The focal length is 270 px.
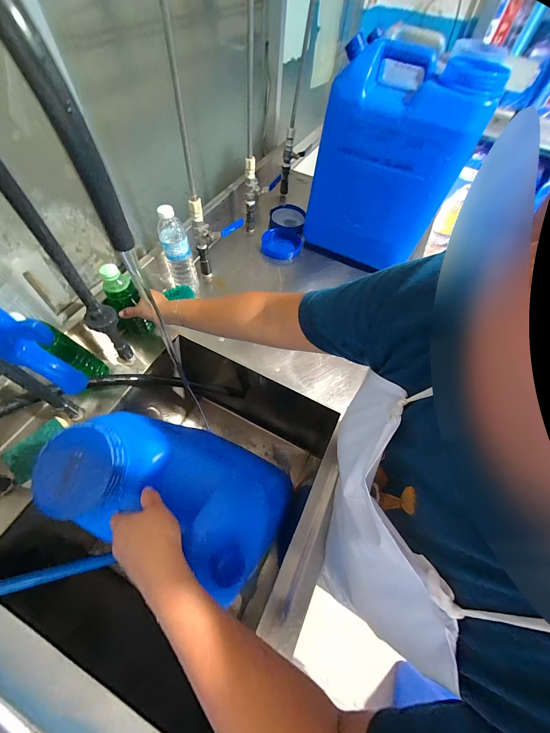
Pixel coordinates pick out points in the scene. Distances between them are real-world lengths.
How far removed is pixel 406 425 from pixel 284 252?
2.321 ft

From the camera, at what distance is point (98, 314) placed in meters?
0.471

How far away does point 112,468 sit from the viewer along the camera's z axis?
36.5 centimetres

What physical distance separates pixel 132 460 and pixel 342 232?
29.20 inches

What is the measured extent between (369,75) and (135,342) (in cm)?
76.7

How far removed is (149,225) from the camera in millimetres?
705

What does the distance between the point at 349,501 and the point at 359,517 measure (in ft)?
0.073

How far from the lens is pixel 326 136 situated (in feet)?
2.071

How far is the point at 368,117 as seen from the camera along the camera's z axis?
0.568 meters

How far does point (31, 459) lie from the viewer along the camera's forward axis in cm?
46.5

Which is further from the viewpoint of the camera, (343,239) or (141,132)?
(141,132)

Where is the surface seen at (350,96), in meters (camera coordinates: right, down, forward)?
(0.155, -0.552, 0.552)

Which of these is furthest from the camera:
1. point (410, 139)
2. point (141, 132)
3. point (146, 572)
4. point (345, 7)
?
point (345, 7)

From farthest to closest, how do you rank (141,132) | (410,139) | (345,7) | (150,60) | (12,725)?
(345,7), (141,132), (150,60), (410,139), (12,725)

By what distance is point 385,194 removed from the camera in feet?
2.143

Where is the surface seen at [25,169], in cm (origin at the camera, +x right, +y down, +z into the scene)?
(-42.2, -33.3, 45.6)

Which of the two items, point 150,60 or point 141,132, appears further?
point 141,132

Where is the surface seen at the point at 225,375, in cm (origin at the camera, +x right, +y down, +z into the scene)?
(-15.7, 3.0, 86.2)

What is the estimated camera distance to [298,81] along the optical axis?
101.3 cm

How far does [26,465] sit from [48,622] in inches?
10.68

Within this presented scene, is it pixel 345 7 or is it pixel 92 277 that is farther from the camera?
pixel 345 7

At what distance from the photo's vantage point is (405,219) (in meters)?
0.686

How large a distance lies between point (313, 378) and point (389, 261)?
1.429 ft
